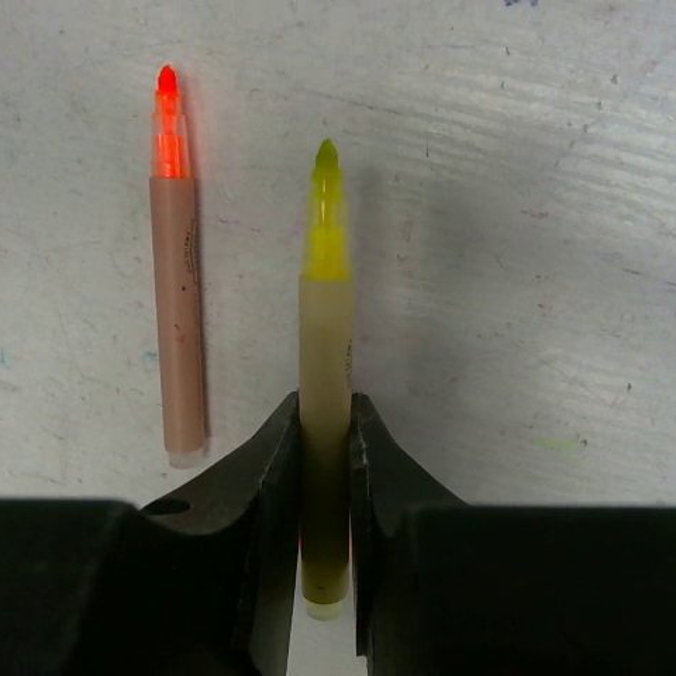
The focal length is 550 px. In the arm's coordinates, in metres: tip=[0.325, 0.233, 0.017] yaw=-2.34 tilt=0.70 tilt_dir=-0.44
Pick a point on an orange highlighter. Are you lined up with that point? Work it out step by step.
Orange highlighter: at (172, 186)
Going straight down, the gripper lands at: (332, 404)
Gap right in the picture ≈ -0.038 m
Gap up in the picture ≈ 0.056 m
Picture right, in the arm's axes = (cos(yaw), sin(yaw)) = (cos(-2.34), sin(-2.34)) = (-0.696, -0.718)
Picture up, in the arm's axes = (-sin(yaw), cos(yaw)) = (0.718, -0.696)
Move = gap right × picture right + gap up × picture up = -0.038 × (-0.696, -0.718) + 0.056 × (0.718, -0.696) = (0.067, -0.012) m
Target = tip + move = (0.325, 0.233) + (0.067, -0.012) = (0.392, 0.221) m
Length of the move = √(0.067² + (-0.012)²) = 0.068 m
Lined up (within 0.02 m)? 0.068 ≥ 0.02, so no
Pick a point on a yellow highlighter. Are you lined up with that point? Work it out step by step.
Yellow highlighter: at (326, 280)
Going straight down, the gripper lands at: (332, 404)
Gap right in the picture ≈ 0.008 m
Gap up in the picture ≈ 0.037 m
Picture right, in the arm's axes = (cos(yaw), sin(yaw)) = (cos(-2.34), sin(-2.34)) = (-0.696, -0.718)
Picture up, in the arm's axes = (-sin(yaw), cos(yaw)) = (0.718, -0.696)
Move = gap right × picture right + gap up × picture up = 0.008 × (-0.696, -0.718) + 0.037 × (0.718, -0.696) = (0.021, -0.031) m
Target = tip + move = (0.325, 0.233) + (0.021, -0.031) = (0.346, 0.202) m
Length of the move = √(0.021² + (-0.031)²) = 0.037 m
Lined up (within 0.02 m)? 0.037 ≥ 0.02, so no
